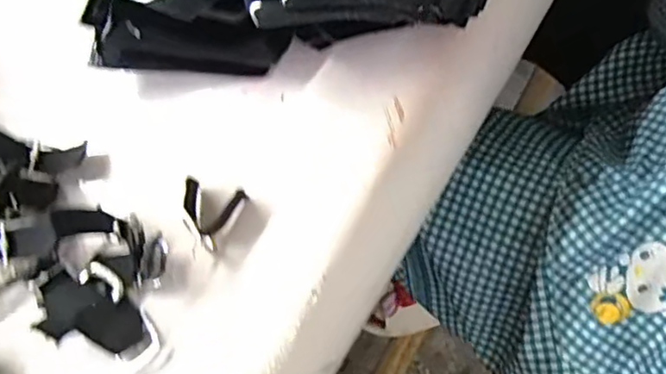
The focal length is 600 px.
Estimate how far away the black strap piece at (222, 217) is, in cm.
26.4
